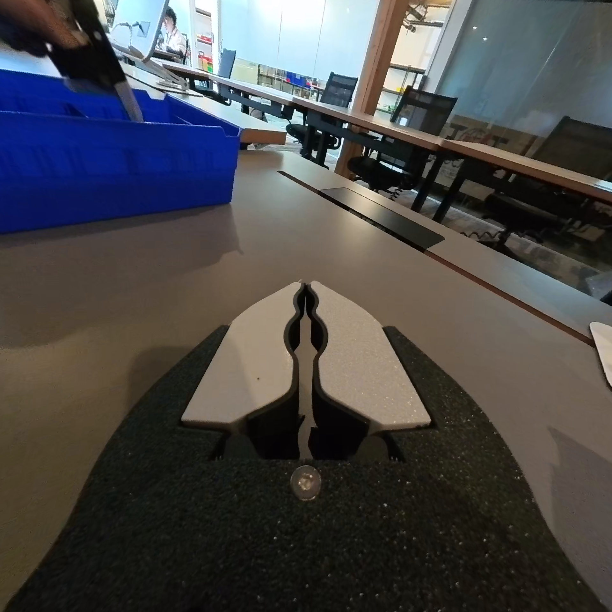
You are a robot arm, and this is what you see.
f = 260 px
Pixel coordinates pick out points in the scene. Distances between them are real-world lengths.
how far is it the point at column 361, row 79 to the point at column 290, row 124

about 77.0 centimetres

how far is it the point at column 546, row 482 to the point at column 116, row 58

about 52.7 centimetres

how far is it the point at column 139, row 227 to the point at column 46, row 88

about 23.6 centimetres

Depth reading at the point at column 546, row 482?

about 17.4 centimetres

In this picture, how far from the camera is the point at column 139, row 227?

about 30.0 centimetres

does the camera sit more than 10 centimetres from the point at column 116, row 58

yes

